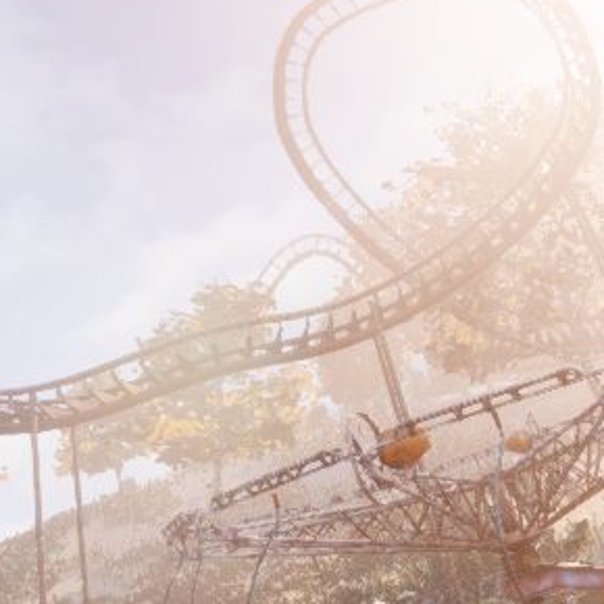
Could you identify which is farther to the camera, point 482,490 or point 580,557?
point 580,557

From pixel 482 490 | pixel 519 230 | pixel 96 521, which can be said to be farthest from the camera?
pixel 96 521

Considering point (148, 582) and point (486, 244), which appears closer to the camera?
point (486, 244)

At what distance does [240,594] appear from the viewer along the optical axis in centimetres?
3567

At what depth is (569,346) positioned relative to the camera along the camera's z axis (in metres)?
32.6

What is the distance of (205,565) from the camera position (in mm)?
43557

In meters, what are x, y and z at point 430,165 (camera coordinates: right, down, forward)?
(6.89, -7.37, 34.05)

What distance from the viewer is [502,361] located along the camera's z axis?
3574cm

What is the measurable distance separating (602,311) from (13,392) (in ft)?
89.0

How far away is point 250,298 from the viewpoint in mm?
42526

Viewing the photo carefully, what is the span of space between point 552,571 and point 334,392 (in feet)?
206

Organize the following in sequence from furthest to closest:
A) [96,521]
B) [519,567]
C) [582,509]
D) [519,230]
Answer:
[96,521]
[582,509]
[519,230]
[519,567]

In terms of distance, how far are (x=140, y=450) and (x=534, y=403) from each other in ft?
136

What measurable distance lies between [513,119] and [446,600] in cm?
2163

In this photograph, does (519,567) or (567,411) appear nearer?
(519,567)

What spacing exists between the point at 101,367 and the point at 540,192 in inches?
588

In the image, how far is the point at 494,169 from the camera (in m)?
30.4

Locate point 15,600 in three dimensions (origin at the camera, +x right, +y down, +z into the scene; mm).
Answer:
(-18265, 18631, 50794)

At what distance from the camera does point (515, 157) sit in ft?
97.7

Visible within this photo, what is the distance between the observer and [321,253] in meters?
59.8

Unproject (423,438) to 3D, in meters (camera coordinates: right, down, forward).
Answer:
(1.38, 1.40, 7.61)

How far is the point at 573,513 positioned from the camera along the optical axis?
30.8 meters

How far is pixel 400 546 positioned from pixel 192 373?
11369 millimetres
